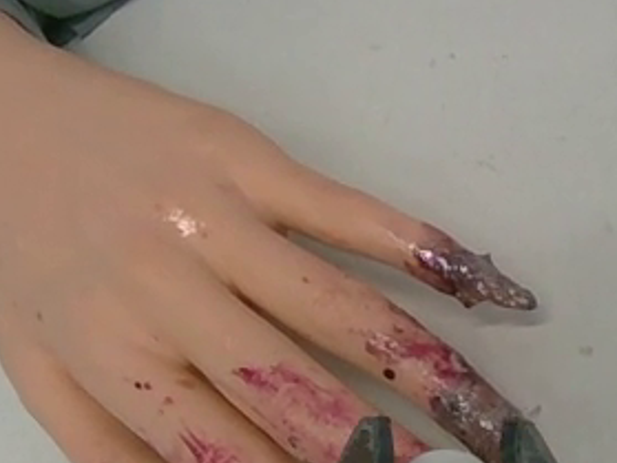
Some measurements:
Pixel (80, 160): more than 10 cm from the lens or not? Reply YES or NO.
YES
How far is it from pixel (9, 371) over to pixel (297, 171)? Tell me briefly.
Pixel (9, 371) and pixel (297, 171) sit about 8.7 cm from each other.
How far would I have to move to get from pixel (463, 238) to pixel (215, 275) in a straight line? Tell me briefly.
The vector from pixel (463, 238) to pixel (215, 275) has a length of 5.9 cm.
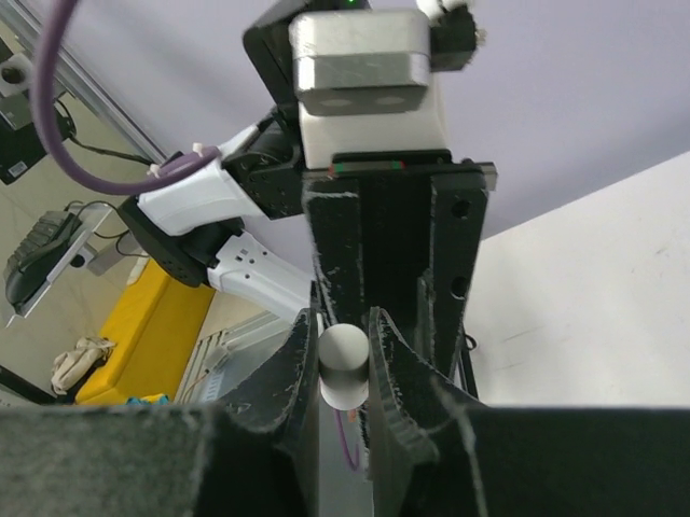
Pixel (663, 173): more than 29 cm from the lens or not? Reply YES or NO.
YES
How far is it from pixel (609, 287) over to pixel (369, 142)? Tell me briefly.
Pixel (609, 287) and pixel (369, 142) sit about 48.5 cm from each other.
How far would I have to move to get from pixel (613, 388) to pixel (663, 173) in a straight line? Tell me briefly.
The vector from pixel (613, 388) to pixel (663, 173) has a length of 34.0 cm.
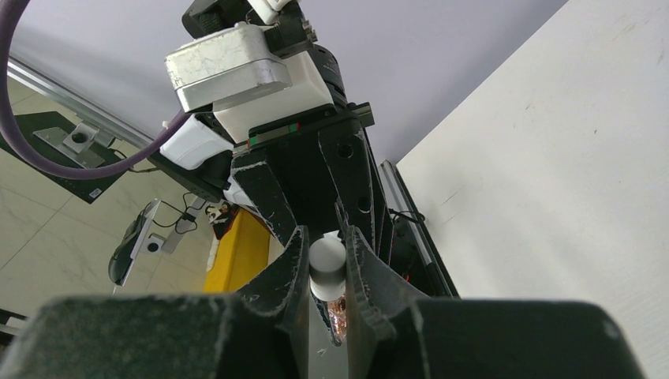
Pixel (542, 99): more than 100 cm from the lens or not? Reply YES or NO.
NO
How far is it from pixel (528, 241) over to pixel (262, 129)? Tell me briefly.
Pixel (528, 241) and pixel (262, 129) sit about 40.1 cm from each other.
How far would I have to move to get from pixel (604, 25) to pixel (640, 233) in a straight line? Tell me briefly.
The vector from pixel (604, 25) to pixel (640, 233) has a length of 36.6 cm.
